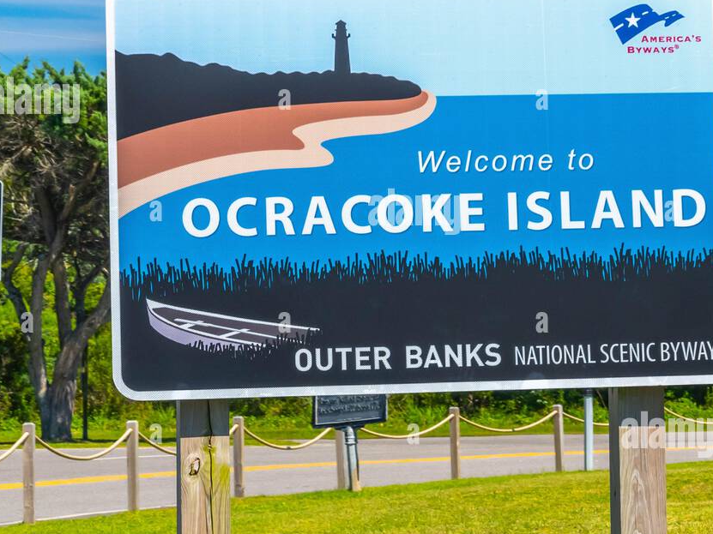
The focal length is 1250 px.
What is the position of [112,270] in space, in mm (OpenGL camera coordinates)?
(-1061, -15, -5505)

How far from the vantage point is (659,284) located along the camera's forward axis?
557 centimetres

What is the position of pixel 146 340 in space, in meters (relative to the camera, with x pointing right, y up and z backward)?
(-0.92, -0.32, -5.55)

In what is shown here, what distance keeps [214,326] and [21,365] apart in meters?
30.0

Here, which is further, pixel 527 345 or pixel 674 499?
pixel 674 499

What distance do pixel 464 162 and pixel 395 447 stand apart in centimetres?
2071

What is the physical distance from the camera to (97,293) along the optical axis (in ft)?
118

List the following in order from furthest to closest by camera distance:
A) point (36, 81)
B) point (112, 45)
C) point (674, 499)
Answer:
point (36, 81) → point (674, 499) → point (112, 45)

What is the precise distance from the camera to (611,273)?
18.3ft

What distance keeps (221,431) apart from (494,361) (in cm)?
124

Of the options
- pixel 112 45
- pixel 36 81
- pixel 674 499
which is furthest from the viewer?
pixel 36 81

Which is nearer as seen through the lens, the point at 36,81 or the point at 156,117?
the point at 156,117

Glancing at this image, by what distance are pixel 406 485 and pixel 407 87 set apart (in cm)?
1160

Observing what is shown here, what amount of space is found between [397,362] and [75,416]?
30.3m

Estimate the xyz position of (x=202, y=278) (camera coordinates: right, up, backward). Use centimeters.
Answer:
(-68, -5, -552)

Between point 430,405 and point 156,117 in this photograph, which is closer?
point 156,117

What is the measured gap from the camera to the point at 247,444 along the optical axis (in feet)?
84.5

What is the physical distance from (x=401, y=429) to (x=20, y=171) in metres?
10.9

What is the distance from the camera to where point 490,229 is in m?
5.51

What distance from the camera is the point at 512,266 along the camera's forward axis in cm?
553

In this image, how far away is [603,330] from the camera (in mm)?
5556

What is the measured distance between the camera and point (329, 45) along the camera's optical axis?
18.1ft

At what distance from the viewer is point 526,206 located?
551cm
